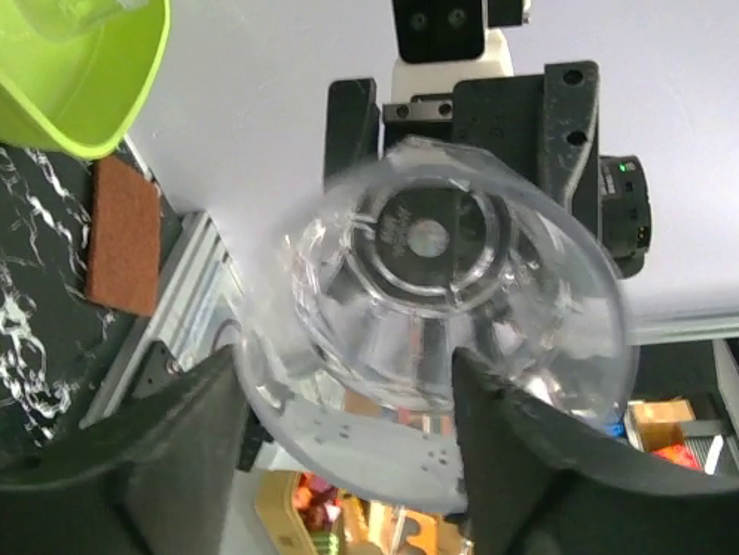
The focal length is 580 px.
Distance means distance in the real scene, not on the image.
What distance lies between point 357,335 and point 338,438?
30 millimetres

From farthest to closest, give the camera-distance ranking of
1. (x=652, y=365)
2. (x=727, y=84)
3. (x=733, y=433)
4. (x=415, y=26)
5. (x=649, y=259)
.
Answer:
(x=733, y=433)
(x=652, y=365)
(x=649, y=259)
(x=727, y=84)
(x=415, y=26)

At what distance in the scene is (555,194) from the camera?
0.687 ft

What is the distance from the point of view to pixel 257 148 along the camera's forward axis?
0.708 metres

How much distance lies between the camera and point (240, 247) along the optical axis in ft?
2.687

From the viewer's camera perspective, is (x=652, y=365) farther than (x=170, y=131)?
Yes

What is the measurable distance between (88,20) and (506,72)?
411mm

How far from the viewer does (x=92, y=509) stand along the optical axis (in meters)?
0.060

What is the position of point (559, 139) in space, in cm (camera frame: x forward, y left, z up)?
(22.1, -7.2, 5.2)

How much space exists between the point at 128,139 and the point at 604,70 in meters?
0.519

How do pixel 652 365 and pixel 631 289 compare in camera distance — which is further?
pixel 652 365

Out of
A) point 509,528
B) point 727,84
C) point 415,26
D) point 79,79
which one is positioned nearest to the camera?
point 509,528

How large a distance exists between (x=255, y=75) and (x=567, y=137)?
1.644 feet

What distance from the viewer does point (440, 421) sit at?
16.7cm

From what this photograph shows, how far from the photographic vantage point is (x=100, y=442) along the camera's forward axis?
8.0 centimetres

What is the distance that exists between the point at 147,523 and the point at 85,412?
1.629ft

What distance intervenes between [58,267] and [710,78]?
2.164 ft

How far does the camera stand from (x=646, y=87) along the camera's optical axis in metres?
0.611

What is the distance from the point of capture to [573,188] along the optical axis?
217mm

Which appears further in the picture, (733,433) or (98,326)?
(733,433)

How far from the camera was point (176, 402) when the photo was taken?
9.9 centimetres

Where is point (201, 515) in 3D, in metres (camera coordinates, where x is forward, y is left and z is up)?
(0.104, 0.031, -0.043)

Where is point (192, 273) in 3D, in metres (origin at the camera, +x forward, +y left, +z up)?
(0.718, 0.221, 0.006)
